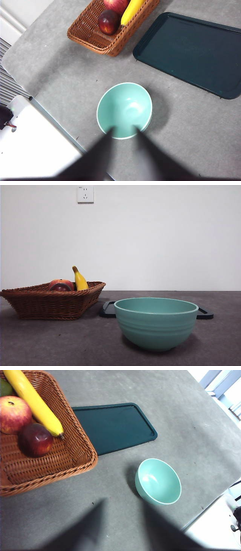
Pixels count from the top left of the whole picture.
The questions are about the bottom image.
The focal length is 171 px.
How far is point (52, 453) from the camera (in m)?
0.38
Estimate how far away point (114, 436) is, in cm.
49.3
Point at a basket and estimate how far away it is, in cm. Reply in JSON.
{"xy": [57, 456], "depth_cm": 38.0}
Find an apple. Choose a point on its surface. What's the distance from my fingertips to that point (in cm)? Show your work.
Where the fingertips would meet: pixel (124, 501), depth ≈ 12.3 cm
Apple: pixel (13, 413), depth ≈ 31.9 cm
Ahead = object depth - fingertip depth = 31.9 - 12.3 = 19.6 cm
Right of the fingertips ≈ -20.5 cm
Down from the fingertips ≈ -11.8 cm
Distance = sqrt(ahead^2 + right^2 + down^2) = sqrt(19.6^2 + (-20.5)^2 + (-11.8)^2) = 30.7 cm
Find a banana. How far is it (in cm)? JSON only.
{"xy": [35, 401], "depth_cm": 37.8}
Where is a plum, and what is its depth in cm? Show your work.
Pixel: (35, 439)
Edges: (23, 453), (46, 429)
Apparent size = sqrt((46 - 23)^2 + (453 - 429)^2) = 33 px
Real size ≈ 6.4 cm
Distance = focal length * real size / apparent size = 171 * 6.4 / 33 = 33.2 cm
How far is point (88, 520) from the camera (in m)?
0.09
